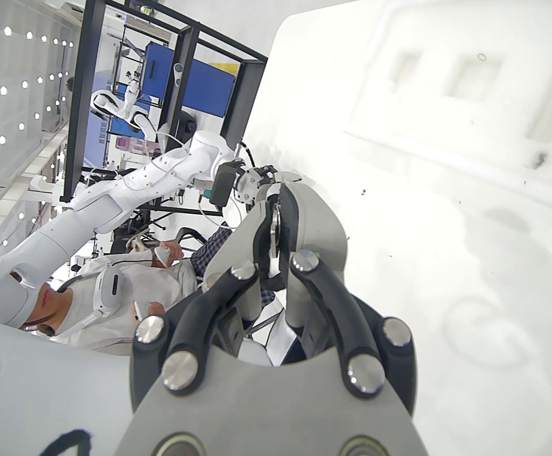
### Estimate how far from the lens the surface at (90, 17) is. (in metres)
0.703 metres.

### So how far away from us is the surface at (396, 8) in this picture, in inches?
12.0 inches.

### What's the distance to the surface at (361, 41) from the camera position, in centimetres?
38.6 centimetres.

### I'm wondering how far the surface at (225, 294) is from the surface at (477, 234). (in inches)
12.0 inches.

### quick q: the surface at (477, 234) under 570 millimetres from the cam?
Yes.

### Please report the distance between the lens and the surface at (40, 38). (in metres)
3.984 metres.

